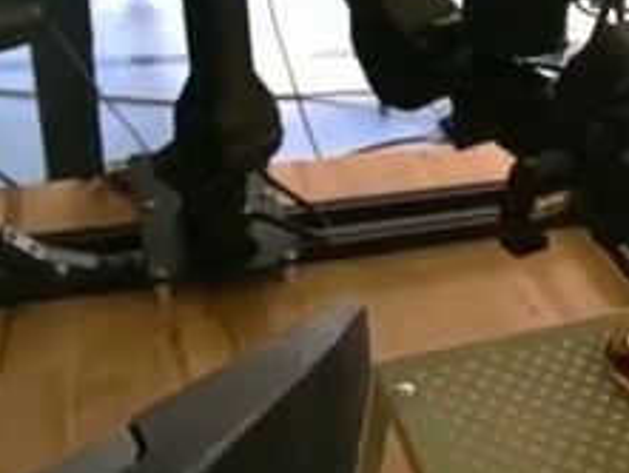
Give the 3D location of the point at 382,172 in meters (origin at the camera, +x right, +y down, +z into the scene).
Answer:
(0.076, -0.069, 1.016)

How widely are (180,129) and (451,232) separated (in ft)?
0.918

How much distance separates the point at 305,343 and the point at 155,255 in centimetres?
77.9

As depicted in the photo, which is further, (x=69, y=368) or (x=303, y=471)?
(x=69, y=368)

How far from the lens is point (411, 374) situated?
1.791ft

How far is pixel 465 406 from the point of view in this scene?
52.3cm

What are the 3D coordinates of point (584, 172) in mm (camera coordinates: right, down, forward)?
(146, -34, 487)

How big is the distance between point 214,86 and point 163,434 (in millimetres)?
705

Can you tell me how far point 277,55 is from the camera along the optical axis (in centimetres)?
325.2

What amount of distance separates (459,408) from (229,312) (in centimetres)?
34.7

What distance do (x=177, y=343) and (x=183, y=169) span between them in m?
0.141

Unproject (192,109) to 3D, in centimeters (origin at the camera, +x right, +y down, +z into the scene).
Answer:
(-9.3, -10.2, 78.4)

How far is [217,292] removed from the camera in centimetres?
85.5

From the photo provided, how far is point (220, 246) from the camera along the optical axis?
2.799 feet

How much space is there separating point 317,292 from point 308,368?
0.766 meters

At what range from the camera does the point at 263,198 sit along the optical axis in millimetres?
930

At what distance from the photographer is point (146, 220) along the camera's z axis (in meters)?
0.902

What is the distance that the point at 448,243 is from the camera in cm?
91.7

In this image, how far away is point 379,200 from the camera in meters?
0.958
